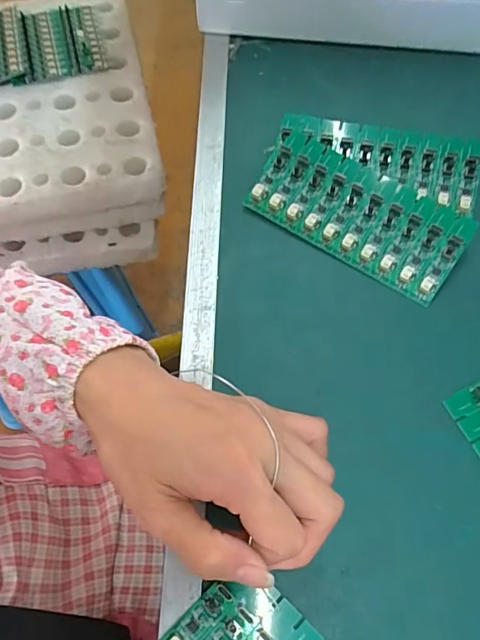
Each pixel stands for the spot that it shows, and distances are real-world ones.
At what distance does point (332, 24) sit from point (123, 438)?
360 millimetres

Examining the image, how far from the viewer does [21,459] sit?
371 millimetres

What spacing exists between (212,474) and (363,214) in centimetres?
20.9

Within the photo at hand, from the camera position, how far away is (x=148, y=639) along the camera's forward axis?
355mm

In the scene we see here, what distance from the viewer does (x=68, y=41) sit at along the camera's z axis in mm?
636

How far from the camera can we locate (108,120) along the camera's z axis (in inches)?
22.77

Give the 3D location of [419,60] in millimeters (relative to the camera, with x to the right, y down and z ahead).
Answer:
(144, -205, 410)

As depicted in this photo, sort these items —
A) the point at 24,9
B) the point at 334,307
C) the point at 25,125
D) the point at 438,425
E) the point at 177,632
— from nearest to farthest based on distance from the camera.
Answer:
the point at 177,632 < the point at 438,425 < the point at 334,307 < the point at 25,125 < the point at 24,9

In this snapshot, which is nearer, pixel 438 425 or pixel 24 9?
pixel 438 425

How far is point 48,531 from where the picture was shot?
0.34m

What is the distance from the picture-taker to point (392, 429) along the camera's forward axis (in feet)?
0.87

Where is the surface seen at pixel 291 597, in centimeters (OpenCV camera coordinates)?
(2.5, 13.8, 22.0)

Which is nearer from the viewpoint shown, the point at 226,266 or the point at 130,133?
the point at 226,266

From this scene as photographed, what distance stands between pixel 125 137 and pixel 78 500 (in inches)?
15.87

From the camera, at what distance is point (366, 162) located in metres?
0.34

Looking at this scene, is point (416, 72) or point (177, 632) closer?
point (177, 632)

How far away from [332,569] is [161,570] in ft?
0.65

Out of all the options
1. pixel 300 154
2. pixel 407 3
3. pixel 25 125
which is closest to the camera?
pixel 300 154

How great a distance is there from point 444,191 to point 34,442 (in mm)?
370

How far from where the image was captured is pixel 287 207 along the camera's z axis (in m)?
0.33

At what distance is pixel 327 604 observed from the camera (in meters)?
0.22

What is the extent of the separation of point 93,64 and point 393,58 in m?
0.38

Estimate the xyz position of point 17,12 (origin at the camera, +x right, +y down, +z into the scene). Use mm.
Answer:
(-280, -381, 651)
